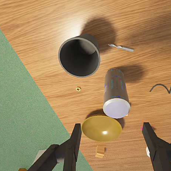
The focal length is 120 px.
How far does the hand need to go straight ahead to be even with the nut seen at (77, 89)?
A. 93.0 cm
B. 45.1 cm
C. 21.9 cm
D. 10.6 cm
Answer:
C
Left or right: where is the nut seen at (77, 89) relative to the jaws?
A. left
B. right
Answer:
A
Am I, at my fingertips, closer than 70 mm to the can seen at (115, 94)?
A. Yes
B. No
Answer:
B
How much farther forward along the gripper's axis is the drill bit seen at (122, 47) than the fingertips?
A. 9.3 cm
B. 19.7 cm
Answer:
B
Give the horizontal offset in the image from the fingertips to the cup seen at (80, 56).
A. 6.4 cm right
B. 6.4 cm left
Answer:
B
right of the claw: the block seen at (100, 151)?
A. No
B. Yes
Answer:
A
